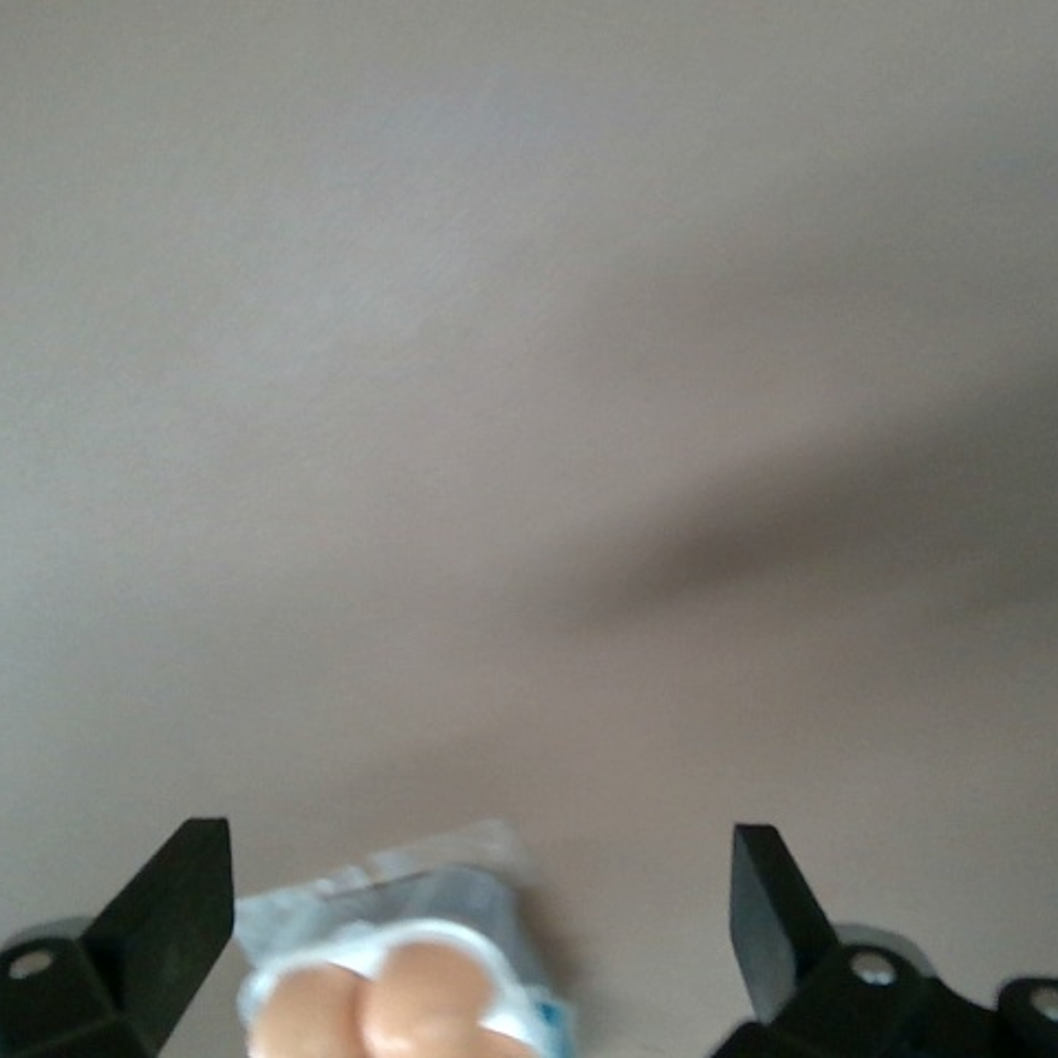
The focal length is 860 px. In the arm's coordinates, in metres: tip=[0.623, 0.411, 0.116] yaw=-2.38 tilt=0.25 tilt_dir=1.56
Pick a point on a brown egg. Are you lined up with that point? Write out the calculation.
Brown egg: at (307, 1019)
Spot straight below the gripper: (573, 604)
Gap right in the picture ≈ -0.089 m
Gap up in the picture ≈ -0.144 m
Picture right, in the arm's axes = (cos(yaw), sin(yaw)) = (cos(-2.38), sin(-2.38)) = (-0.724, -0.690)
Picture up, in the arm's axes = (-sin(yaw), cos(yaw)) = (0.690, -0.724)
Move = gap right × picture right + gap up × picture up = -0.089 × (-0.724, -0.690) + (-0.144) × (0.690, -0.724) = (-0.035, 0.166) m
Goal = tip + move = (0.623, 0.411) + (-0.035, 0.166) = (0.588, 0.577) m
Length of the move = √((-0.035)² + 0.166²) = 0.170 m
Lined up (within 0.02 m)? 0.170 ≥ 0.02, so no
